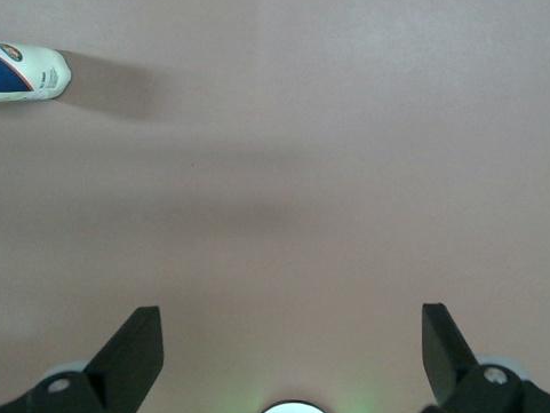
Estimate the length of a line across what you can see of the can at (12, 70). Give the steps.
Real span ≈ 6.8 cm
Edge pixels: (12, 44), (12, 100)
Apparent span = 100 − 44 = 56 px
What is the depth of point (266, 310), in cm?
69.8
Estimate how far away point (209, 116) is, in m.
0.651
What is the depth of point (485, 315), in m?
0.694
